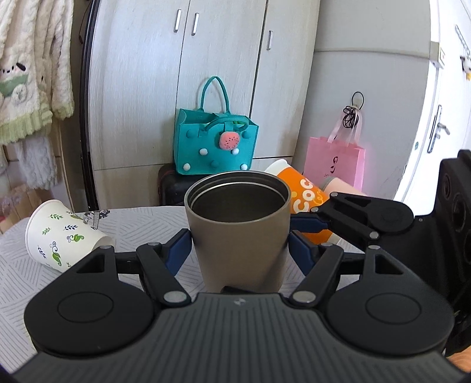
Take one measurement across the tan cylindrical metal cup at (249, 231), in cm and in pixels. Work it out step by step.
True span ~ 6.1 cm
Opposite edges: (191, 231), (288, 232)
Span in pixels = sqrt((288 - 191)**2 + (232 - 231)**2) = 97 px
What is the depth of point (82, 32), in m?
0.646
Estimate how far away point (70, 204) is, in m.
0.838
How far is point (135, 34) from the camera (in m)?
0.595
